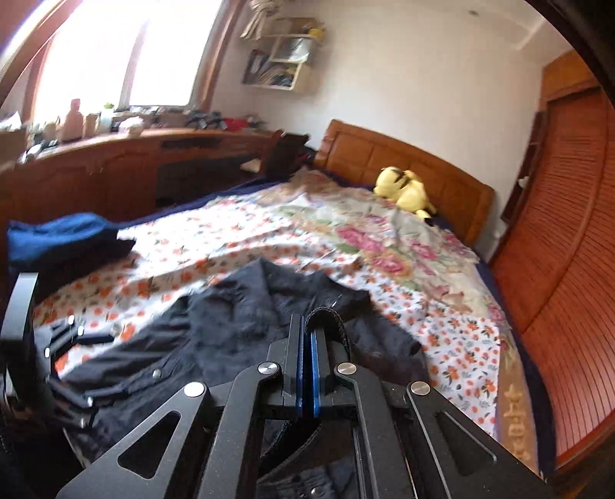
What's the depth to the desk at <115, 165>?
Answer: 79.9 cm
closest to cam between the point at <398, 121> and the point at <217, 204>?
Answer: The point at <217, 204>
